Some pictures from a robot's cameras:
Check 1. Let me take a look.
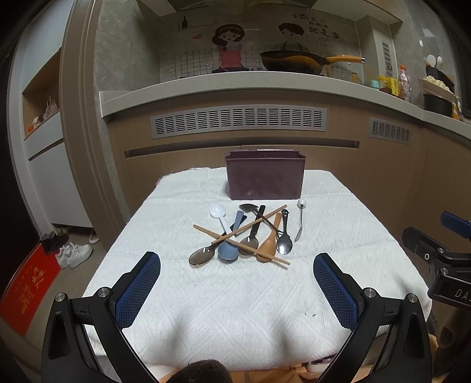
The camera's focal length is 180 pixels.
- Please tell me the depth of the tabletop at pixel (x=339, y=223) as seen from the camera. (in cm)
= 32.9
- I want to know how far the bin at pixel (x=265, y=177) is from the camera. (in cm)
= 40.5
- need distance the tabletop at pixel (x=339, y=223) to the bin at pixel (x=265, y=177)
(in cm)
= 19.3
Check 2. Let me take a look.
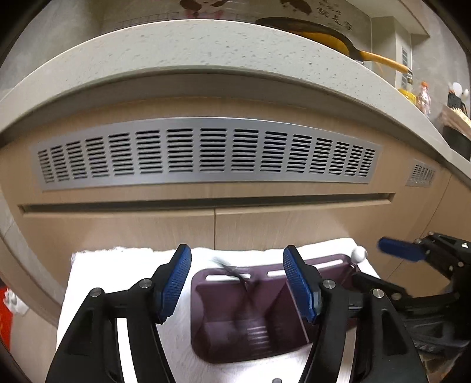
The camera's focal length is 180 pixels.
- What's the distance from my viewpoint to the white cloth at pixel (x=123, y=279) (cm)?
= 22.5
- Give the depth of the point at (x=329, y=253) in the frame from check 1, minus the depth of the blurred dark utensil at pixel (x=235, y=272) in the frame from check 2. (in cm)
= 10.1
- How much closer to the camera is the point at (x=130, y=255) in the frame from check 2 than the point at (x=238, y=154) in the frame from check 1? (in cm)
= 20.1
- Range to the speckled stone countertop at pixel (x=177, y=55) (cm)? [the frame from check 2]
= 11.7
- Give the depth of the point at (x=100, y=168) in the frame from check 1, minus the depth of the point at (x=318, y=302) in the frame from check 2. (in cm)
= 43.1
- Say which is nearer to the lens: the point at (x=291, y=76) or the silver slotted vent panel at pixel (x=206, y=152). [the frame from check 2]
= point at (x=291, y=76)
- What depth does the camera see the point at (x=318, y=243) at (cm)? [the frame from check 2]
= 33.7
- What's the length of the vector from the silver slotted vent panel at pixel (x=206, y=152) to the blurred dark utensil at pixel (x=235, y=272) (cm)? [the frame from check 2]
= 13.2
